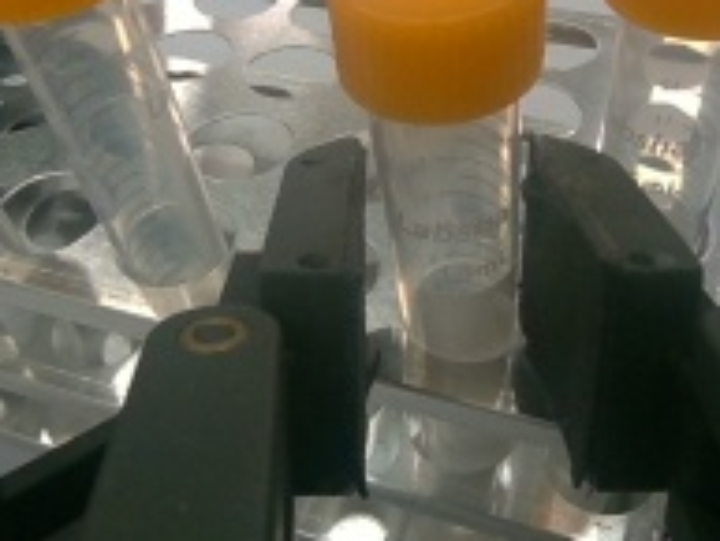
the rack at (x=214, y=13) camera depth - 7.1 inches.
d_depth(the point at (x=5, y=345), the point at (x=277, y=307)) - 2.9 inches.
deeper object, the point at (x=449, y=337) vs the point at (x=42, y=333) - The point at (x=42, y=333).
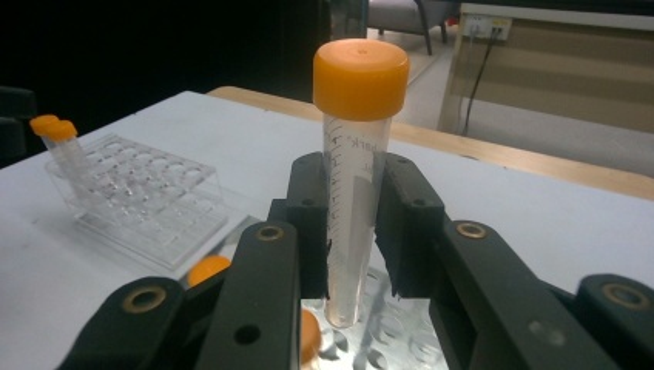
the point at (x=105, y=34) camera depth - 40.8 inches.
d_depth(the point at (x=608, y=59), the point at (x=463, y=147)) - 26.3 inches.
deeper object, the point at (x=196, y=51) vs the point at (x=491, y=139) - The point at (x=491, y=139).
